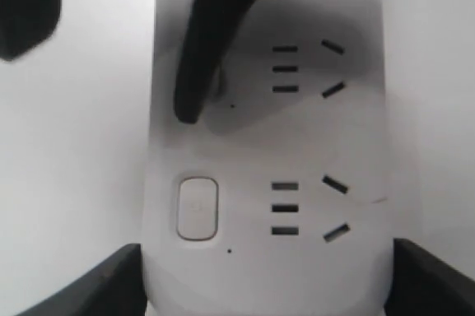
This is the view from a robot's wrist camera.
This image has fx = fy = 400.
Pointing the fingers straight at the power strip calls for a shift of 0.1 centimetres to the left and 0.8 centimetres up.
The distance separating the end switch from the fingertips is 3.2 centimetres.
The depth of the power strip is 10.7 centimetres.
